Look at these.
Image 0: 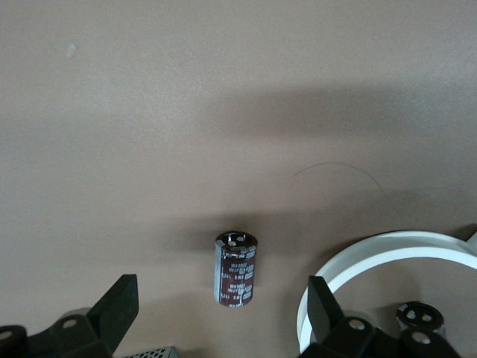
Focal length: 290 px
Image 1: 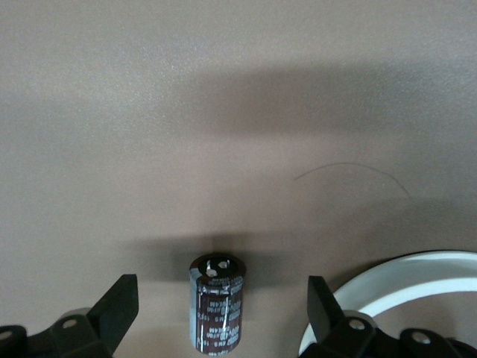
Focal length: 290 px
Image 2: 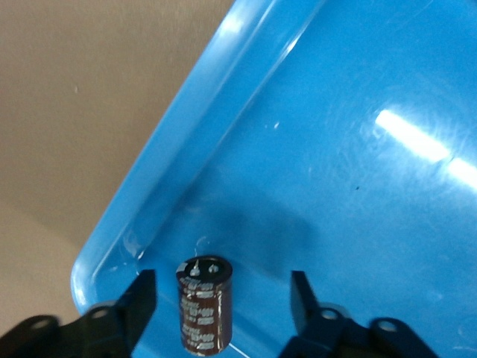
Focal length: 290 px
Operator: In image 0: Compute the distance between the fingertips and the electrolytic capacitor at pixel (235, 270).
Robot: The electrolytic capacitor at pixel (235, 270) is located 3.3 cm from the end effector's fingertips.
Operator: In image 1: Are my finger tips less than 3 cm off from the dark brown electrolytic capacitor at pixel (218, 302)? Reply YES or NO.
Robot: YES
